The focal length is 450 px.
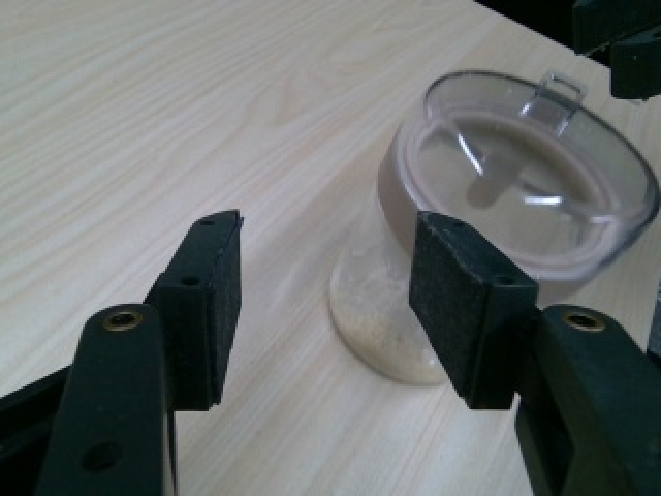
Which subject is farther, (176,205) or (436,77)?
(436,77)

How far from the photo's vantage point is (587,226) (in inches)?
5.89

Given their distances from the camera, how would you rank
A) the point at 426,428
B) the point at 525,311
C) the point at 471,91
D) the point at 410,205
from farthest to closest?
the point at 426,428
the point at 471,91
the point at 410,205
the point at 525,311

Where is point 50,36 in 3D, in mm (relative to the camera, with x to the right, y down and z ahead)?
(-187, -142, 285)

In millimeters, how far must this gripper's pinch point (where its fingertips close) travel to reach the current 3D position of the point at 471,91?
98

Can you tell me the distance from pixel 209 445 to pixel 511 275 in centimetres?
13.7

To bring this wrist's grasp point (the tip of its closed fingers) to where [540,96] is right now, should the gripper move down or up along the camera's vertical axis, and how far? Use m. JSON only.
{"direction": "up", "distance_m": 0.059}

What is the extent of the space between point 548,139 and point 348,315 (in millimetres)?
108

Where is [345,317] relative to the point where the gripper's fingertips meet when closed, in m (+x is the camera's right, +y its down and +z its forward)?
(0.005, 0.030, 0.097)

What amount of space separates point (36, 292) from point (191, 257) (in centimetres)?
14.3

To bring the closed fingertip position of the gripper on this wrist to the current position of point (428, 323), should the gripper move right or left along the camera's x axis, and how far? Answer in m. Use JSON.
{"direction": "right", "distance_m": 0.020}

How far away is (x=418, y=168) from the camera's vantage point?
0.147m

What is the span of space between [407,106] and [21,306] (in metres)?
0.270

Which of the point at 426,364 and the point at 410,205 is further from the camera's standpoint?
the point at 426,364

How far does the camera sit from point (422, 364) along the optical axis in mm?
208

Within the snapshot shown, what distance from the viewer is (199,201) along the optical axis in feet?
0.769

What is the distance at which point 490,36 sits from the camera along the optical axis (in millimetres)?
422

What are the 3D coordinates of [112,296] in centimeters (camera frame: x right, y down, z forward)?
(-9.7, 2.2, 19.3)

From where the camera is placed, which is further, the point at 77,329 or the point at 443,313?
the point at 77,329

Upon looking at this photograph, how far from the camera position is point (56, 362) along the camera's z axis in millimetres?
171

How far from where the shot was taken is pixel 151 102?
0.270 m

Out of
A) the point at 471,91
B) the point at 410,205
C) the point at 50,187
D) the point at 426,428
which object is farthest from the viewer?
the point at 50,187

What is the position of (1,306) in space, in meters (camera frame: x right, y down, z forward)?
(-0.139, 0.025, 0.178)

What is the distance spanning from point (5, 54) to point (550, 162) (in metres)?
0.313

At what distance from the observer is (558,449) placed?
6.8 cm

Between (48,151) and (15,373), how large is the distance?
123 mm

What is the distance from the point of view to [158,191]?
0.232 metres
